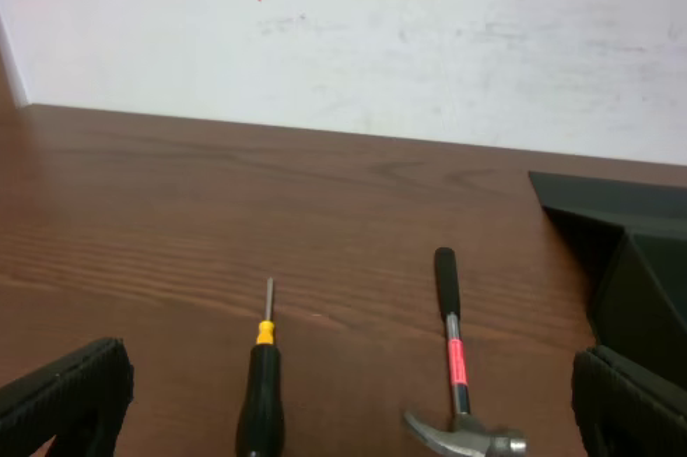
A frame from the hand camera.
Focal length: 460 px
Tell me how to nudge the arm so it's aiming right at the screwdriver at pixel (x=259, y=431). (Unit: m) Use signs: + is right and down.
(-0.049, +0.139)
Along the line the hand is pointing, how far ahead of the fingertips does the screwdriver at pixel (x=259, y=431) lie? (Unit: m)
0.091
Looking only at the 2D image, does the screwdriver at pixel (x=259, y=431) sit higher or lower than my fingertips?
lower
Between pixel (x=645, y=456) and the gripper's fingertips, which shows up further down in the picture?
pixel (x=645, y=456)
